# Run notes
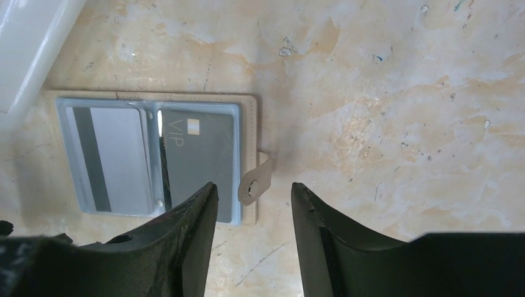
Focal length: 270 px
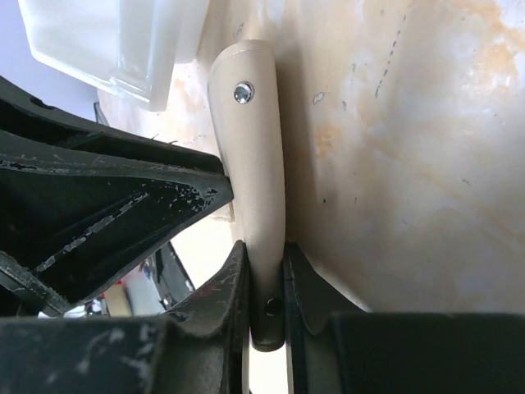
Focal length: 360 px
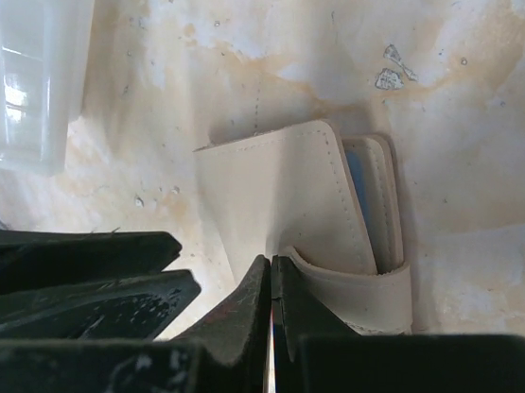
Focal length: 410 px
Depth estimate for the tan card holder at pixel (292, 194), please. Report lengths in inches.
About 5.6 in

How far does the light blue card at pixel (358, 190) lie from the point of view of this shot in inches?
About 5.1 in

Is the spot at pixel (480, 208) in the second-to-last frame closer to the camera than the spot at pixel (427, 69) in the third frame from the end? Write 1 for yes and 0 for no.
1

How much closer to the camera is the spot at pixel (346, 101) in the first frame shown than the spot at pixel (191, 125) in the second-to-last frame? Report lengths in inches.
2.5 in

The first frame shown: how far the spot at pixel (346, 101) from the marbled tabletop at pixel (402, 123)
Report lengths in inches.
About 1.6 in

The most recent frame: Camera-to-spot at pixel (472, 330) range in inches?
About 4.8 in

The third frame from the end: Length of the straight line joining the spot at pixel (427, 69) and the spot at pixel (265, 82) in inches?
About 4.0 in

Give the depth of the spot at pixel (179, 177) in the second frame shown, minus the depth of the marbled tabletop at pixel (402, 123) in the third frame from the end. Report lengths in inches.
-1.4 in

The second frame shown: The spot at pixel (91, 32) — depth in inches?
About 7.4 in

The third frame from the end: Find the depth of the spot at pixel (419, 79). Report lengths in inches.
About 6.6 in

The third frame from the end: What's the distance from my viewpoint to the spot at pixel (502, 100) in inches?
About 6.6 in

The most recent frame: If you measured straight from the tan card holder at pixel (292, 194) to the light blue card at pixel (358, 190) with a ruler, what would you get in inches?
About 1.0 in

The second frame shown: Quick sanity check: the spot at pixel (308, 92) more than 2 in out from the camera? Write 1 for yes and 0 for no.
1

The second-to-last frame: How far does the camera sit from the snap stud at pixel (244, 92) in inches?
About 4.6 in

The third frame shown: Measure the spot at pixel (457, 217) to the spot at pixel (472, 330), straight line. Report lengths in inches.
About 1.5 in

